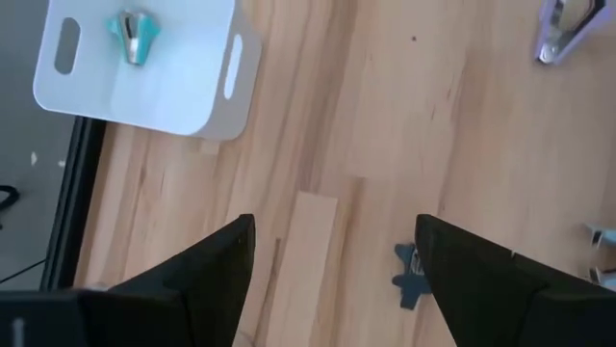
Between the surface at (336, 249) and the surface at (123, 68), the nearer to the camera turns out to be the surface at (336, 249).
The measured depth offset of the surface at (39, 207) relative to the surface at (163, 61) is 108 centimeters.
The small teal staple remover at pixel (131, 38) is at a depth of 35 centimeters.
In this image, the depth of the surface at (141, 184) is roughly 36 centimeters.
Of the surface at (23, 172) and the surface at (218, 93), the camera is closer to the surface at (218, 93).
